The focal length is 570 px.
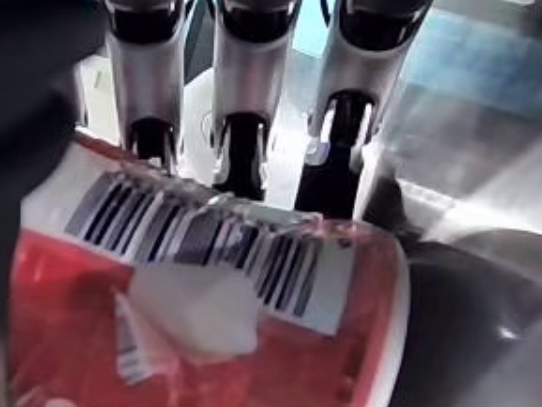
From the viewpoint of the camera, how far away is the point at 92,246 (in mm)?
98

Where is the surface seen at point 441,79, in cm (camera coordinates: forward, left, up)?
(17.3, -4.5, 3.4)

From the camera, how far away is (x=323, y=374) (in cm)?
9.7

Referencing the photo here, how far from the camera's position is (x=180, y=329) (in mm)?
96

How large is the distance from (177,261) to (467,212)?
0.377ft

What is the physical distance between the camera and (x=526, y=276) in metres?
0.172

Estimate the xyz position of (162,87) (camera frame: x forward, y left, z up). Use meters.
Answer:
(0.152, 0.029, 0.031)

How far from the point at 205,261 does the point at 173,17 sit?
6.8 centimetres

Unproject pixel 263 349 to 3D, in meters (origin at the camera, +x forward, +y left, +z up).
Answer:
(0.097, 0.001, -0.025)

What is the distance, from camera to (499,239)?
179 mm

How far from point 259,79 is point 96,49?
89 mm

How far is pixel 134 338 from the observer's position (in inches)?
3.72

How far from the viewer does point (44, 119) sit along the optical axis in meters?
0.060

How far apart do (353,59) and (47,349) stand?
0.093 m

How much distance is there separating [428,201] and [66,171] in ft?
0.423

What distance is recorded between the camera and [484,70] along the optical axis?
0.161m

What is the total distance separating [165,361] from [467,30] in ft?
0.382

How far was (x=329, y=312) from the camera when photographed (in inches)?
4.01
